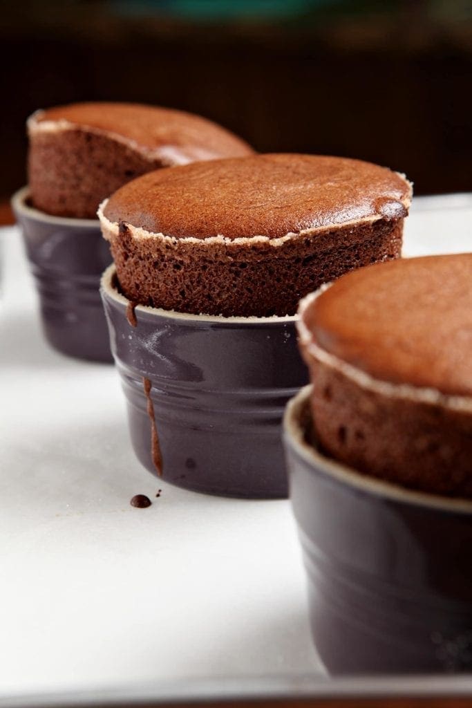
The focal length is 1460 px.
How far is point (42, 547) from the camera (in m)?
0.407
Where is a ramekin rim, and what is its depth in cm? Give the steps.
Location: (186, 316)
Edge pixels: (101, 289), (295, 321)
Apparent span = √((295 - 101)² + (321 - 289)²) = 197 px
Real span ≈ 5.7 cm
Distance = focal length · real span / apparent span = 1460 · 5.7 / 197 = 42.2 cm
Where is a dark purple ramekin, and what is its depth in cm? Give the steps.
Location: (207, 393)
Edge pixels: (108, 270), (286, 496)
Apparent span = √((286 - 108)² + (496 - 270)²) = 288 px
Real span ≈ 8.5 cm
Distance = focal length · real span / apparent span = 1460 · 8.5 / 288 = 43.1 cm
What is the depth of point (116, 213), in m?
0.442
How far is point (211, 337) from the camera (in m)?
0.418
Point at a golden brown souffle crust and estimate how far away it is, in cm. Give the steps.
Location: (252, 231)
Edge pixels: (112, 249), (407, 209)
Apparent span = √((407 - 112)² + (249 - 209)²) = 298 px
Real span ≈ 8.6 cm
Distance = focal length · real span / apparent span = 1460 · 8.6 / 298 = 42.1 cm
